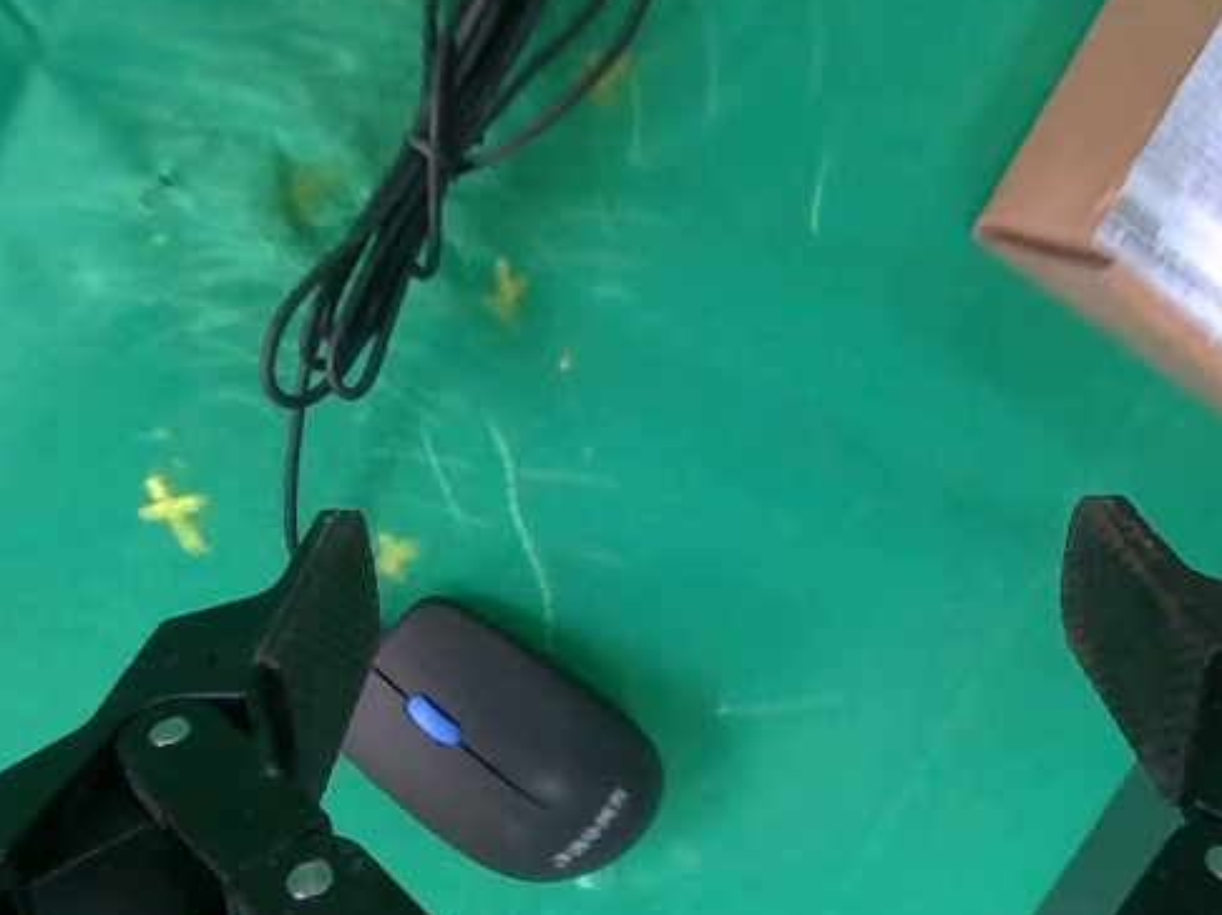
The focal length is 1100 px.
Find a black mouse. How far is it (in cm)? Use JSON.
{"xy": [501, 740], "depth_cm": 31.8}
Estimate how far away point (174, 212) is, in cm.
25.1
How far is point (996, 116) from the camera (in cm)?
31.9
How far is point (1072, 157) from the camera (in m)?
0.303
